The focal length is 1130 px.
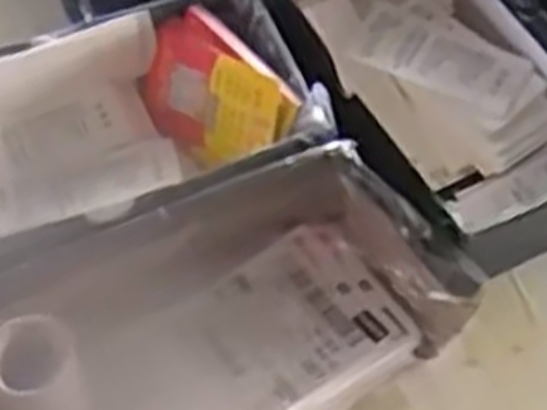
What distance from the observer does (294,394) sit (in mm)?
525

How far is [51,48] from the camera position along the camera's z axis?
581 mm

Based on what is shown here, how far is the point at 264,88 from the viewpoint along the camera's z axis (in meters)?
0.550

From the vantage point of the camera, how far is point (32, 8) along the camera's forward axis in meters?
0.666

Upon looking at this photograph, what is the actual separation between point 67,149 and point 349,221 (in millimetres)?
150

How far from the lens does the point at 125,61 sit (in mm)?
598

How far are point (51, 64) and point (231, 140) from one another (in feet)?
0.342

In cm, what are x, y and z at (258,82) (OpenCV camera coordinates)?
(-0.7, -5.9, 55.1)

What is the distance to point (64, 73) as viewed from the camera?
59.1 centimetres

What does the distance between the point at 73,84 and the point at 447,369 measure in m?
0.242

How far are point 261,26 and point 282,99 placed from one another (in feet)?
0.174

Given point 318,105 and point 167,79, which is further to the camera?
point 167,79

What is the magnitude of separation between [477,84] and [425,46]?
3.5 centimetres

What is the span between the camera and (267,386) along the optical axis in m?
0.530

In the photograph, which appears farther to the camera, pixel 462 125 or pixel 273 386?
pixel 462 125

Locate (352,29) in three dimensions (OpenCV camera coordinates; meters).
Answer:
(0.042, -0.094, 0.608)

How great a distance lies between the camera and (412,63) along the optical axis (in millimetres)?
595

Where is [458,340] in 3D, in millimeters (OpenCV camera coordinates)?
(87, 64, 539)

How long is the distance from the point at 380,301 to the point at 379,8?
0.538ft

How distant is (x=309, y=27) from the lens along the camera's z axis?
0.599m
